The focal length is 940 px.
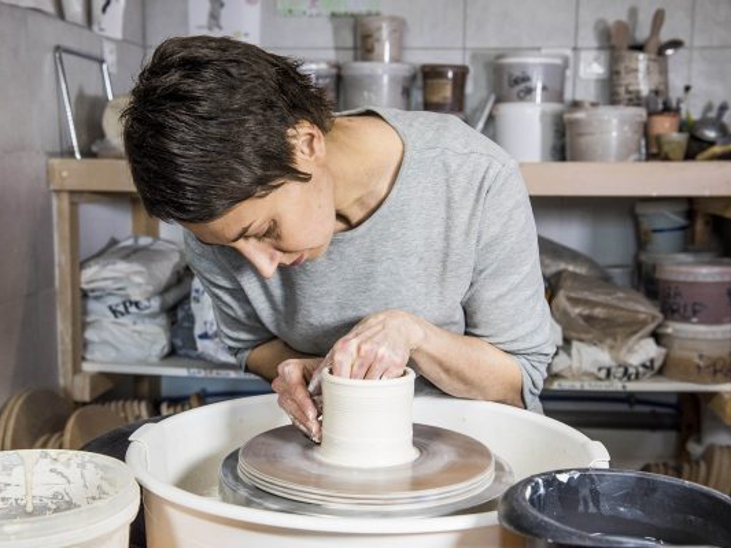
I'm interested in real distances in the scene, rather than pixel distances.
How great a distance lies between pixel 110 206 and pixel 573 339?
4.32 feet

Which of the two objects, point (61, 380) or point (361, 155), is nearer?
point (361, 155)

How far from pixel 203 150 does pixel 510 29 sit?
76.4 inches

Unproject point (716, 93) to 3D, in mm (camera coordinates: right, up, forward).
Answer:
(986, 506, 2639)

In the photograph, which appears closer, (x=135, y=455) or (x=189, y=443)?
(x=135, y=455)

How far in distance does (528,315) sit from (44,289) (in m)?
1.35

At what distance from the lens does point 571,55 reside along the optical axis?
2656 millimetres

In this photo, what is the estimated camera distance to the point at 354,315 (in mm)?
1267

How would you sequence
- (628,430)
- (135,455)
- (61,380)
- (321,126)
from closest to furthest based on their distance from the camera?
(135,455), (321,126), (61,380), (628,430)

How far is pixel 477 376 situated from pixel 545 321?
0.15 metres

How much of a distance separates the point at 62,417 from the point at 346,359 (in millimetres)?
1445

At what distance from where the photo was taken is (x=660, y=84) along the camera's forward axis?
2471mm

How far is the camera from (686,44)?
2.62 meters

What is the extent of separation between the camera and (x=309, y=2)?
2688 mm

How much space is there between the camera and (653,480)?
0.73m

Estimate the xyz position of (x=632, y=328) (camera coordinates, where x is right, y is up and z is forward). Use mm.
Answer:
(655, -133, 2301)

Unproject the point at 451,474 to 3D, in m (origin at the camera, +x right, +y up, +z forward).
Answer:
(0.09, -0.20, 0.93)

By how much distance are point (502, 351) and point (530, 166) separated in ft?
3.22

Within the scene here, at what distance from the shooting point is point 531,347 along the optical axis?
1269mm

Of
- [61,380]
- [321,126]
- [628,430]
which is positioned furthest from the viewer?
[628,430]

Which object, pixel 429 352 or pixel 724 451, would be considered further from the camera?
pixel 724 451

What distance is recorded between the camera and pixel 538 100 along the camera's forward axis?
2.43 m

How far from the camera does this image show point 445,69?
2.43 metres
